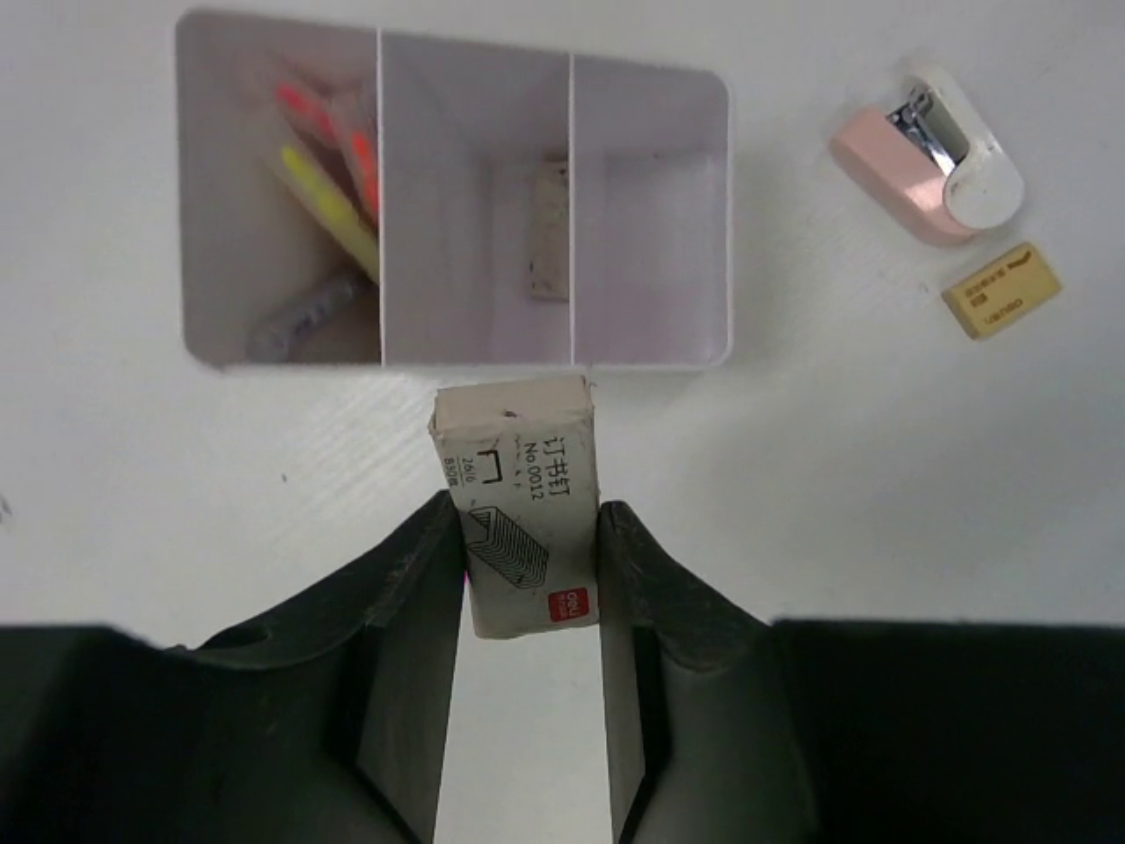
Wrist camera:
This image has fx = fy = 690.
Compare the depth of the staple box near x=514, y=440 and the eraser near x=1016, y=282. Which is farther? -> eraser
The staple box near x=514, y=440 — how long is it? Report lengths in millimeters. A rough figure will do. Digits only. -> 51
Please work out how wide the staple box near x=514, y=440 is. Report lengths in millimeters. A rough figure will do. Digits only. -> 25
50 millimetres: is the eraser near x=1016, y=282 wider than that? Yes or no? -> no
